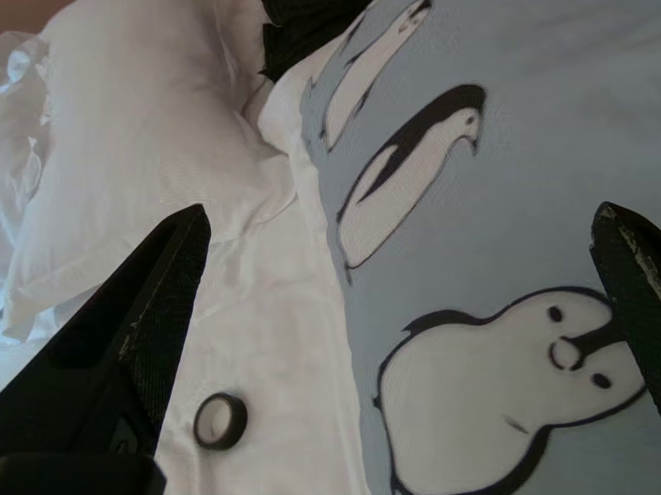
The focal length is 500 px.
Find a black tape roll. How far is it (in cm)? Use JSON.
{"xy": [219, 420], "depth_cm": 49.4}
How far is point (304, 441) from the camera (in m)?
0.445
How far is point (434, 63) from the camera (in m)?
0.260
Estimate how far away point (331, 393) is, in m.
0.459
